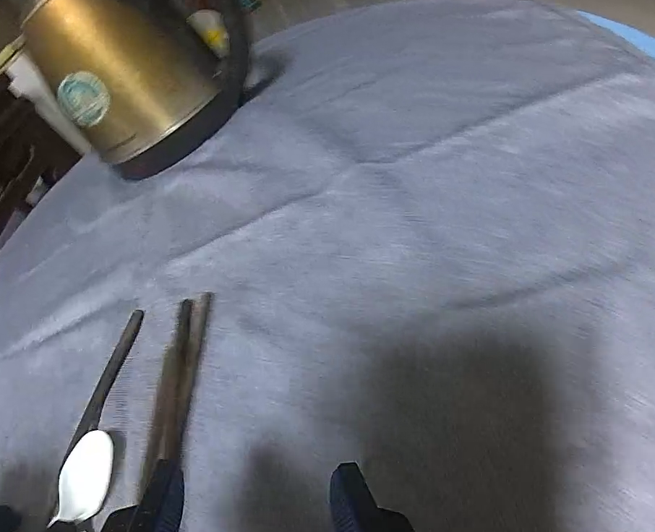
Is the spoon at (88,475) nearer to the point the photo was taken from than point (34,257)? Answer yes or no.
Yes

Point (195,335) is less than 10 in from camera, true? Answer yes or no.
Yes

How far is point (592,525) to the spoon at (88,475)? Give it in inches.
I'd say 8.8 in.

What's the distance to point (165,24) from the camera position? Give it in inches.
I'd say 12.6 in.

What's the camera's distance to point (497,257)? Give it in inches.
Depth: 7.1 in.

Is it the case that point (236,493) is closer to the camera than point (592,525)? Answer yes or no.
No

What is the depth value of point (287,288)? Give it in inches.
8.4 in or so.

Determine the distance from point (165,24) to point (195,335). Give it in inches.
It comes to 10.8 in.

